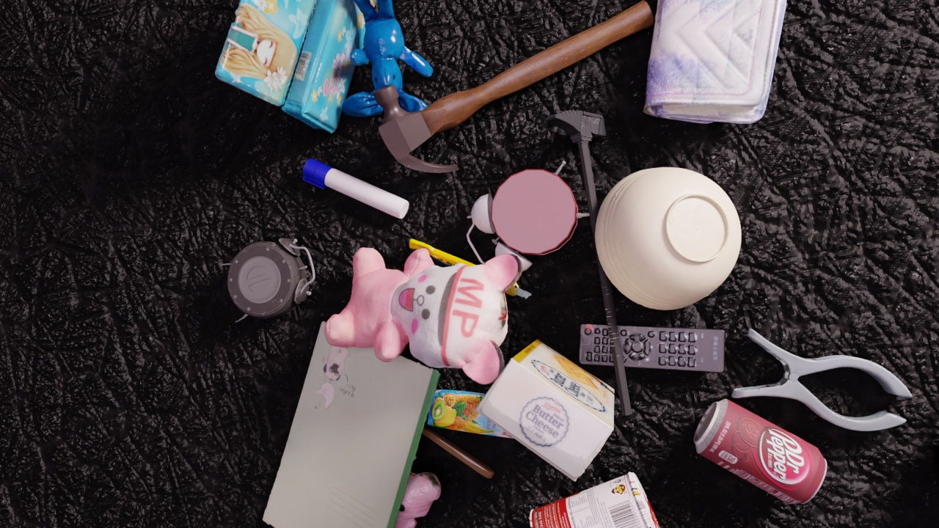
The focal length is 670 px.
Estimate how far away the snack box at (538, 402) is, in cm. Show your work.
Opposite edges: (503, 370), (605, 443)
Real size ≈ 12.1 cm
Size in pixels = sqrt((605 - 503)^2 + (443 - 370)^2) = 125 px
Depth = focal length * real size / size in pixels = 670 * 12.1 / 125 = 64.9 cm
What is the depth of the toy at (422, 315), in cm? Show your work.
Opposite edges: (325, 323), (502, 359)
Real size ≈ 19.3 cm
Size in pixels = sqrt((502 - 325)^2 + (359 - 323)^2) = 181 px
Depth = focal length * real size / size in pixels = 670 * 19.3 / 181 = 71.4 cm
